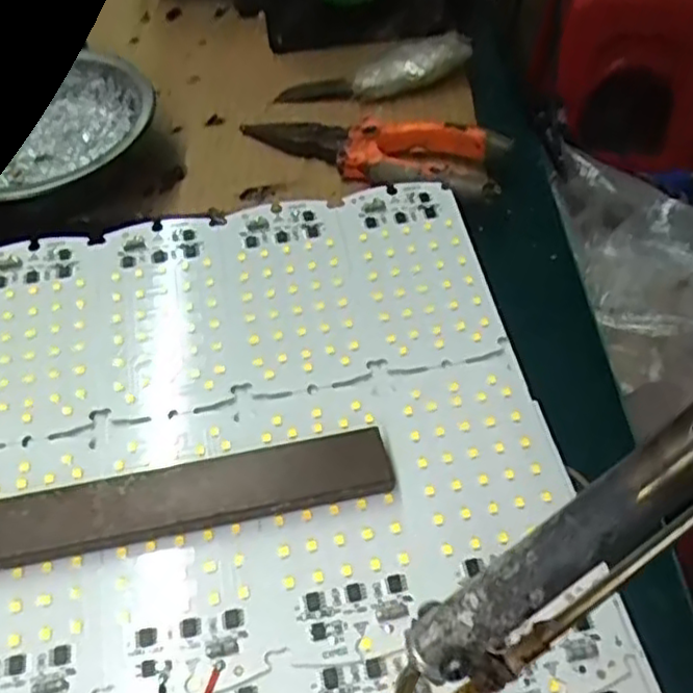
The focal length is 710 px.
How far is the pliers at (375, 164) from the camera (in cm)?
38.1
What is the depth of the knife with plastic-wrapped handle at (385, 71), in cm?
42.6
